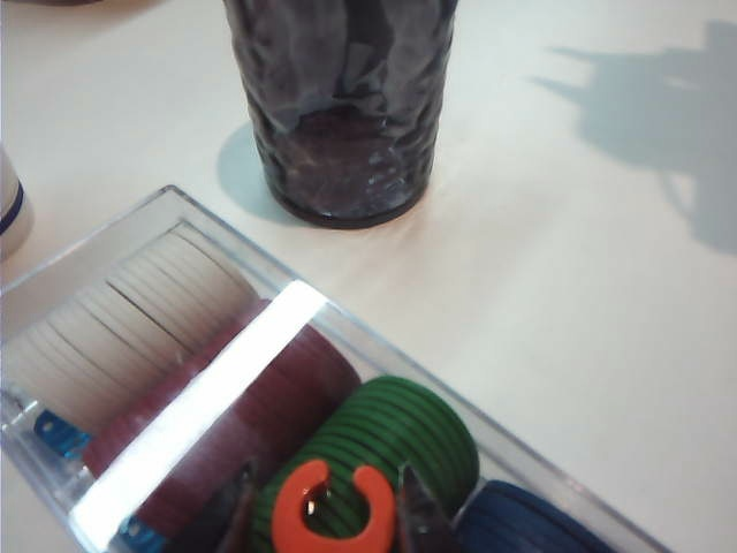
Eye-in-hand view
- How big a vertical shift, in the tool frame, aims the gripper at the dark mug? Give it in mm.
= up: 47
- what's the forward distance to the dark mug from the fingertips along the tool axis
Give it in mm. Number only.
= 105
